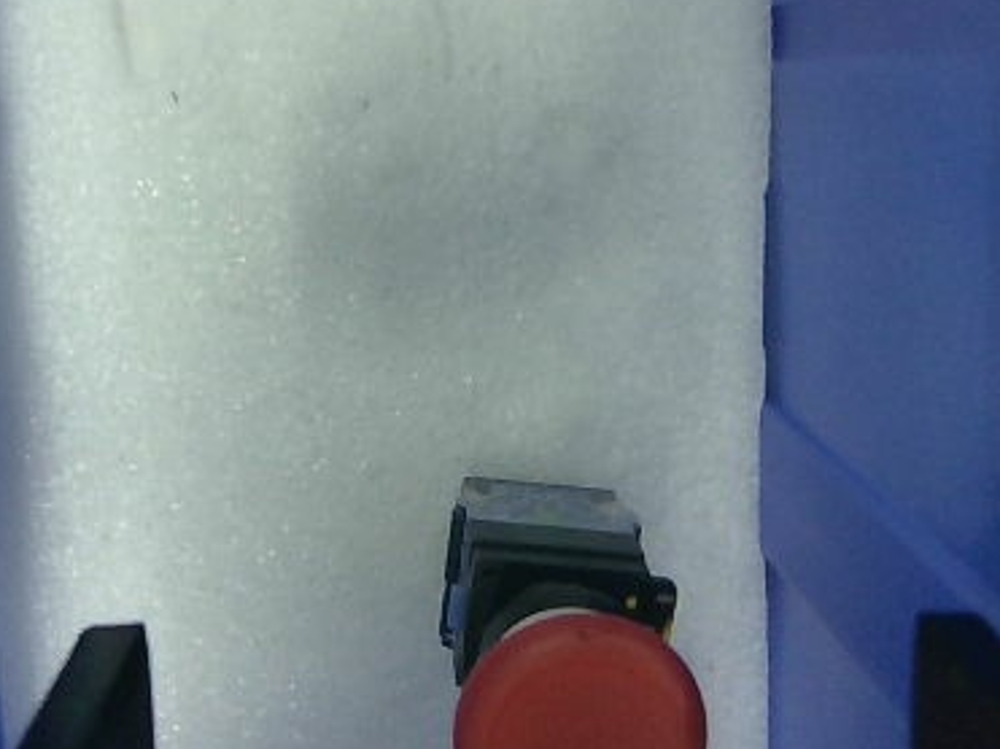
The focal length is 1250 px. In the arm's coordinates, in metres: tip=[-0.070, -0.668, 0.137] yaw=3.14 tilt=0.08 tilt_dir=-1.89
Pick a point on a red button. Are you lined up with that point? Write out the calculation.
Red button: pixel (583, 712)
Going straight down, the gripper lands at: (483, 488)
Gap right in the image ≈ 0.011 m
Gap up in the image ≈ -0.019 m
Image right, in the arm's axes = (cos(yaw), sin(yaw)) = (cos(3.14), sin(3.14)) = (-1.000, 0.002)
Image up, in the arm's axes = (-sin(yaw), cos(yaw)) = (-0.002, -1.000)
Move = gap right * image right + gap up * image up = 0.011 * (-1.000, 0.002) + (-0.019) * (-0.002, -1.000) = (-0.011, 0.019) m
Target = tip + move = (-0.070, -0.668) + (-0.011, 0.019) = (-0.081, -0.649) m
Length of the move = sqrt((-0.011)^2 + 0.019^2) = 0.022 m
Lined up (within 0.02 m)? 0.022 >= 0.02, so no
